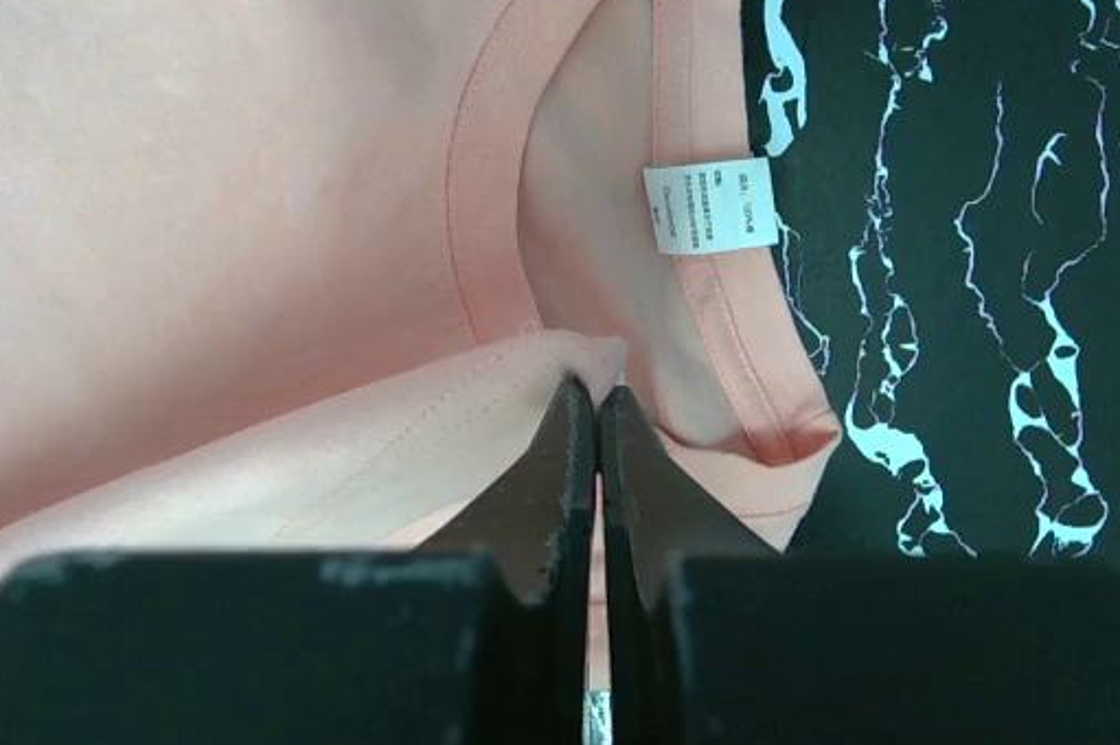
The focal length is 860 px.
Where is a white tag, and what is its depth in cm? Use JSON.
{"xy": [713, 207], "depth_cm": 23.7}
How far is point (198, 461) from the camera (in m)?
0.218
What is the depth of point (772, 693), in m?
0.031
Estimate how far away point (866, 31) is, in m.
0.241
